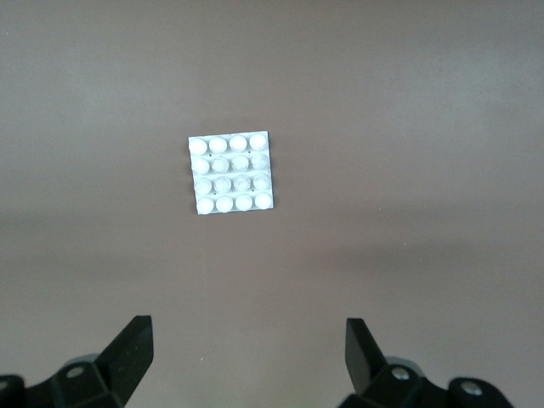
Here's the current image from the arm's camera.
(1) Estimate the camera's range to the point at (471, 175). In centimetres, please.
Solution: 55.3
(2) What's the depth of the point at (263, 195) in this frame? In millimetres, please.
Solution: 541
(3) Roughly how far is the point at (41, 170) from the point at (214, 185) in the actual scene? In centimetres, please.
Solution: 28.3
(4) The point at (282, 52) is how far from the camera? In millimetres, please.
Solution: 506
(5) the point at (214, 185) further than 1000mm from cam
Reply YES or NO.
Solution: NO
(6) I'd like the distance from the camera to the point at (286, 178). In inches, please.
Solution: 21.5
